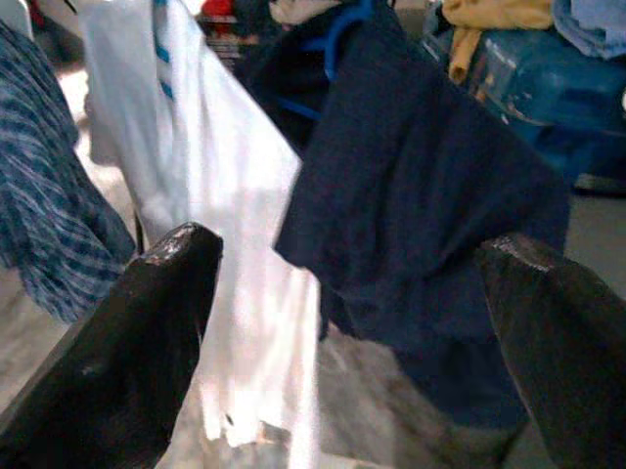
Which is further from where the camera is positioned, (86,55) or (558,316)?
(86,55)

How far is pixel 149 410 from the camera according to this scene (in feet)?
0.21

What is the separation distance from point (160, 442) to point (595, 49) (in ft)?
2.27

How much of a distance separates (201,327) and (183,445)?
2.711 ft

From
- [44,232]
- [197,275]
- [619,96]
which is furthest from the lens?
[619,96]

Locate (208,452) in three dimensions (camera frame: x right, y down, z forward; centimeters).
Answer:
(-20.7, 43.7, 77.1)

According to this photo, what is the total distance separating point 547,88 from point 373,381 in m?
0.67

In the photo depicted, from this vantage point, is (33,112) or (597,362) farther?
(33,112)

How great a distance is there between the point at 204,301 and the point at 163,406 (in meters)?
0.02

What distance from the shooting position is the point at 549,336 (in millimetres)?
74

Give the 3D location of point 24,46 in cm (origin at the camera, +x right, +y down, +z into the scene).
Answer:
(-28.1, -17.9, 38.1)

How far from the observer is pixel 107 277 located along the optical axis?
17.65 inches

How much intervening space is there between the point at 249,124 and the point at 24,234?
27.7 cm

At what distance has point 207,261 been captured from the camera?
0.291ft

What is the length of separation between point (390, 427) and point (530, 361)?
2.779 feet

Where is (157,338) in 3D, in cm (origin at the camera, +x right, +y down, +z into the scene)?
(-2.6, 1.8, 6.6)

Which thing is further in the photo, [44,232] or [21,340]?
[21,340]

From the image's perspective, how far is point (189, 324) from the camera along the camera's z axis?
0.08m

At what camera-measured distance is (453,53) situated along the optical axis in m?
0.73

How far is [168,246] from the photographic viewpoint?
80 mm

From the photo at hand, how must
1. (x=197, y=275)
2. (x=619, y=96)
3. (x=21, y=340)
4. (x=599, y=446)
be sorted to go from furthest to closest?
(x=21, y=340) > (x=619, y=96) > (x=197, y=275) > (x=599, y=446)

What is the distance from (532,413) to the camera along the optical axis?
0.256 ft

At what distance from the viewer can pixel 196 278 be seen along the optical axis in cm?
8.1
